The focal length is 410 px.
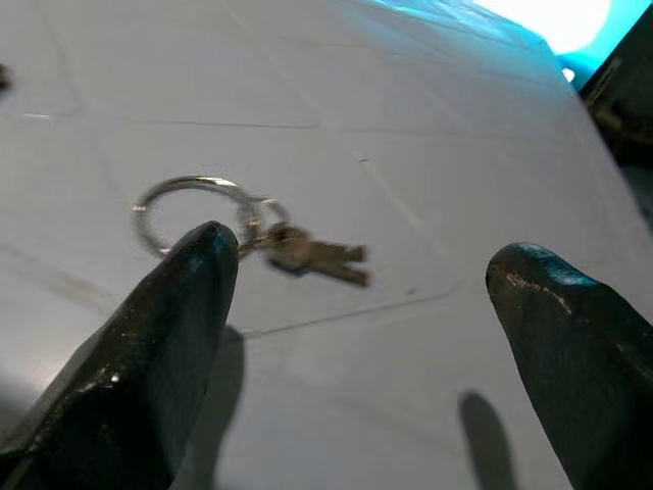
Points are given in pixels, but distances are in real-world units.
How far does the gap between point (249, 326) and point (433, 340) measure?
2.52 inches

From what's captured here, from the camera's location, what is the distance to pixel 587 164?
0.313 meters

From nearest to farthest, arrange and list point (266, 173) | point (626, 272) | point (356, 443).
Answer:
point (356, 443) → point (266, 173) → point (626, 272)

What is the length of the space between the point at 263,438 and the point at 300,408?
13mm

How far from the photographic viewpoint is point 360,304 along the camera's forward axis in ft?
0.476

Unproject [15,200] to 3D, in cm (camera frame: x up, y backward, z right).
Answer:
(1.3, -13.0, -9.8)

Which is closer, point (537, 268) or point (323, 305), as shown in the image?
point (537, 268)

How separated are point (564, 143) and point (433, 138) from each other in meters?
0.145

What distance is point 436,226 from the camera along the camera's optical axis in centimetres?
19.2

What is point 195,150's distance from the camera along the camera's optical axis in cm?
17.4

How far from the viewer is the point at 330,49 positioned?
30.0 centimetres

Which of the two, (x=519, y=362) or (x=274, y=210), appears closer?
(x=519, y=362)

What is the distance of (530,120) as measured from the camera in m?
0.337

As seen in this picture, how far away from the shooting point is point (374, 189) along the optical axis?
0.197 metres

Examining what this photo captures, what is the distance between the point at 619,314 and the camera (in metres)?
0.068

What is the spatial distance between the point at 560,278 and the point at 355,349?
70 mm

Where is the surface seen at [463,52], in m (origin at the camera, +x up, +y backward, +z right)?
(0.190, -0.412, 0.137)

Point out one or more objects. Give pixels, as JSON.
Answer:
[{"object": "ring", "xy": [194, 209]}]
